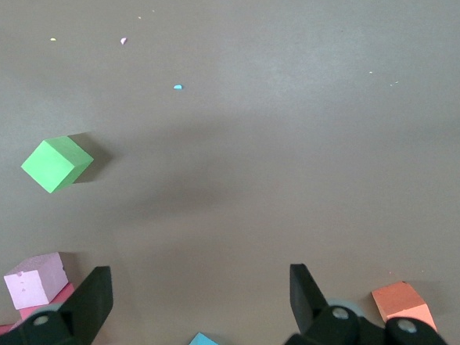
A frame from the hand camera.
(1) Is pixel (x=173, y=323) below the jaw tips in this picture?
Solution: Yes.
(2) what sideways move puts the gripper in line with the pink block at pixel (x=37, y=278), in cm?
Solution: Close to 28.0 cm left.
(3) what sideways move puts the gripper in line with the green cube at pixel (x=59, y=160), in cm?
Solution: Close to 22.3 cm left.
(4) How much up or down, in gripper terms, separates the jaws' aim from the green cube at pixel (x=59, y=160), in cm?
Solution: 2.4 cm up in the wrist view.
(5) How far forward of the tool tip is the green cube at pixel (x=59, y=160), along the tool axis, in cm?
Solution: Roughly 28.1 cm ahead of the tips.
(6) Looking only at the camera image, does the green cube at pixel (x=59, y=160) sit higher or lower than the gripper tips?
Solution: In the camera image, the green cube at pixel (x=59, y=160) appears higher than the gripper tips.
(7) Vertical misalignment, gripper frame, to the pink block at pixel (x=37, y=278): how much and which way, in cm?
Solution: Shift 16.8 cm down to line up.
